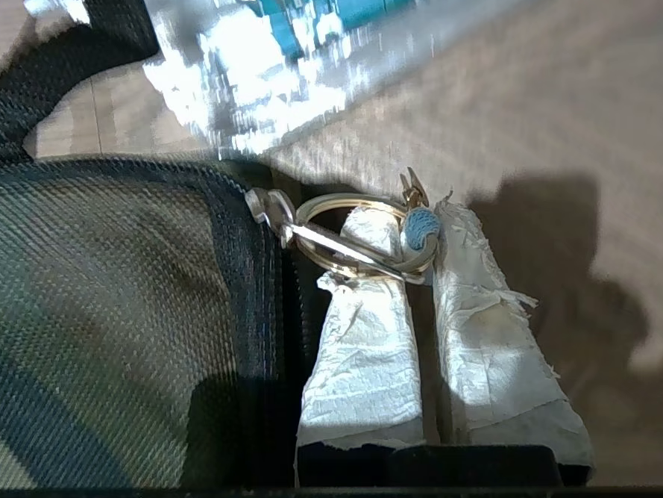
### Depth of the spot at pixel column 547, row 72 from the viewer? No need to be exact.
25 centimeters

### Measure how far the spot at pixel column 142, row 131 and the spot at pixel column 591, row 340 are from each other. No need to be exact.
28 centimeters

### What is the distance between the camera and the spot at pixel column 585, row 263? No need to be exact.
25 centimeters

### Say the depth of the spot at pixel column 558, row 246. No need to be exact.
26 centimeters

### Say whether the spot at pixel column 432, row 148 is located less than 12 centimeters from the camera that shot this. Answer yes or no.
No

